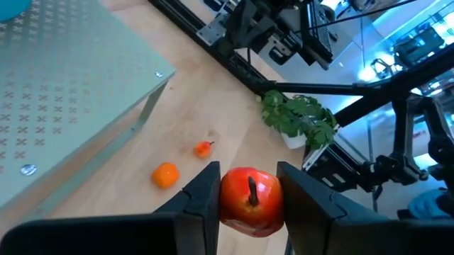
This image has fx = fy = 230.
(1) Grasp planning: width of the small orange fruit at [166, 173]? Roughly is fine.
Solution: 43 mm
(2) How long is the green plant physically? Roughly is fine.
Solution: 200 mm
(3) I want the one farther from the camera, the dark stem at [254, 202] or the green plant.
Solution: the green plant
